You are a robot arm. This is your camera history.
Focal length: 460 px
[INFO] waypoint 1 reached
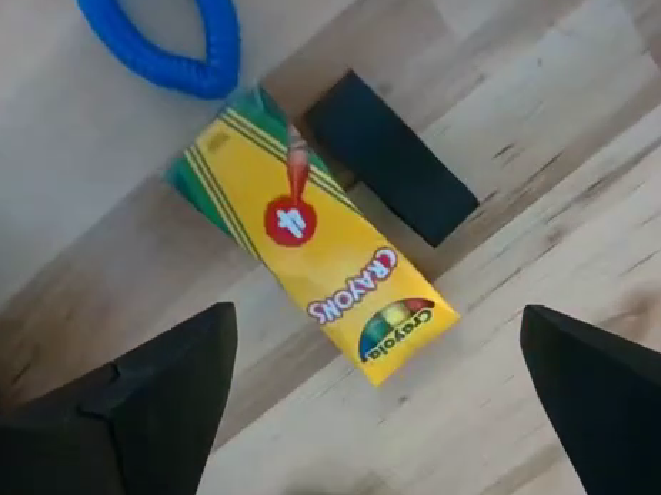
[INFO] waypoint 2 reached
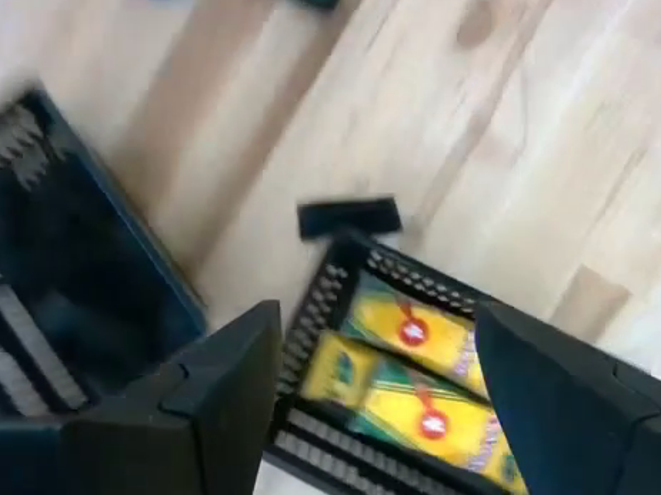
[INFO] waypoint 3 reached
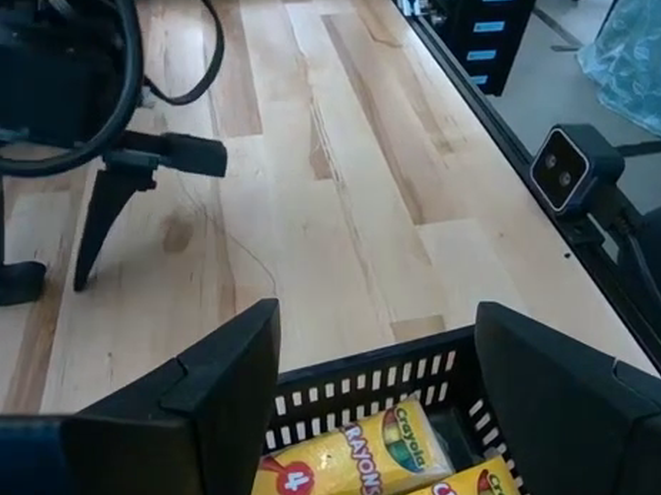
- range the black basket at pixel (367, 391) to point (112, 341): 143 millimetres
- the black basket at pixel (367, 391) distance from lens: 198 millimetres
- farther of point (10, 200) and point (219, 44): point (219, 44)
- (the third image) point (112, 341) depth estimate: 249 millimetres
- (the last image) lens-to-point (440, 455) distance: 194 millimetres
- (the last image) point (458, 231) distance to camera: 309 millimetres
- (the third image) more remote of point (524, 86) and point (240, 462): point (524, 86)
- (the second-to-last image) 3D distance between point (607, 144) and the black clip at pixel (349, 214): 149 millimetres
